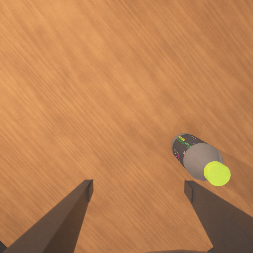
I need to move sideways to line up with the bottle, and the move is 9.9 cm right.
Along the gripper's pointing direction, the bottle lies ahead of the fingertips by 13.1 cm.
